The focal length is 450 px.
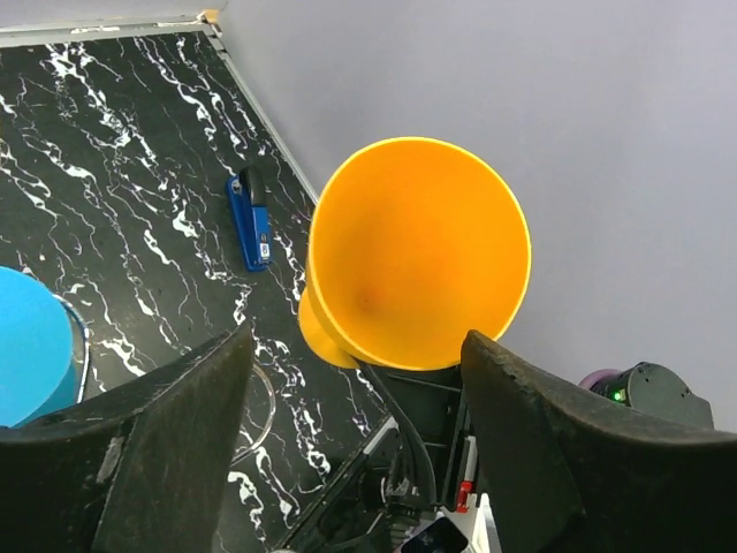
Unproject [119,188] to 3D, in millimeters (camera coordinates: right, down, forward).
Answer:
(-314, -119, 583)

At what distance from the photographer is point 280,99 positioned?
2.634ft

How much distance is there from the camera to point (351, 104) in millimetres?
722

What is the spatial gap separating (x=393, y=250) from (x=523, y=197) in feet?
1.492

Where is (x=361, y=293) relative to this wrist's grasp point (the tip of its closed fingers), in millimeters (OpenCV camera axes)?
(2, -11, 102)

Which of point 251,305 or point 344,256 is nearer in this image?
point 344,256

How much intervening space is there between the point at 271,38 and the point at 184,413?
80.5 cm

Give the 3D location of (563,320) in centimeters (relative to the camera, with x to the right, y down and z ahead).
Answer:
(29.8, 6.0, 65.9)

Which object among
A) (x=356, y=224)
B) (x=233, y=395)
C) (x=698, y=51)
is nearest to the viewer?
(x=233, y=395)

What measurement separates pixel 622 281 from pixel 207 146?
24.50 inches

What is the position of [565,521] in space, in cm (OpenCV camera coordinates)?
(3.4, 4.0, 7.4)

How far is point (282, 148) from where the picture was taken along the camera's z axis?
0.800 metres

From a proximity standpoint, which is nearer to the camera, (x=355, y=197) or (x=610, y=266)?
(x=355, y=197)

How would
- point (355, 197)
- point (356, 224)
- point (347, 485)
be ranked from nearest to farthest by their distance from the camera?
point (355, 197), point (356, 224), point (347, 485)

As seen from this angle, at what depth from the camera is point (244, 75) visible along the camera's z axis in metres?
0.815

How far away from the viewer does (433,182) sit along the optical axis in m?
0.186

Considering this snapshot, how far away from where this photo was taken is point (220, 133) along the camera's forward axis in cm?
71.3

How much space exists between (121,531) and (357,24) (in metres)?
0.722

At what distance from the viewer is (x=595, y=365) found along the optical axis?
2.144 ft

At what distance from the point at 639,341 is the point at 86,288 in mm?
706

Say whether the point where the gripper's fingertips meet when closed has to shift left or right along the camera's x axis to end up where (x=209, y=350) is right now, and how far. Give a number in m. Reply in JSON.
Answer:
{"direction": "left", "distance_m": 0.038}

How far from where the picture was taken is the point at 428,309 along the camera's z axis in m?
0.218

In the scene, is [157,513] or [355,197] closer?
[157,513]

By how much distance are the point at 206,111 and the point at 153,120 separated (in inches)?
3.62

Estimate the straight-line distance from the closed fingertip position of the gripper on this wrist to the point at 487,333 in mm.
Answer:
54

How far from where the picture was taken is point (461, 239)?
0.652ft

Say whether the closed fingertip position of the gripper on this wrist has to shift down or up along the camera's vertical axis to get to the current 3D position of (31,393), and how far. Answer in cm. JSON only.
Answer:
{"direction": "down", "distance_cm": 2.9}
